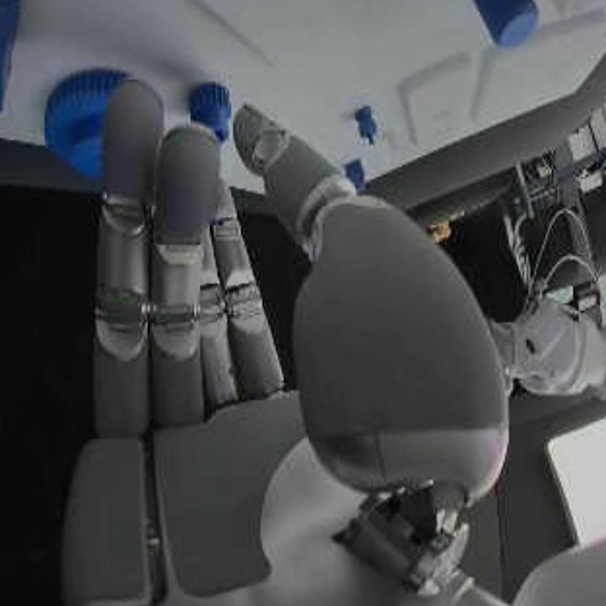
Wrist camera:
please estimate depth for the spot at pixel (218, 32)
=> It's 7.5 centimetres away.
How far is the spot at pixel (263, 100) from me, looking through this camera?
=> 12.3 centimetres, roughly.
Which of these two is further from the camera: the spot at pixel (189, 37), the spot at pixel (404, 82)?
=> The spot at pixel (404, 82) is further.
In this picture, how far from the camera is the spot at pixel (457, 55)?
=> Around 11.4 centimetres.
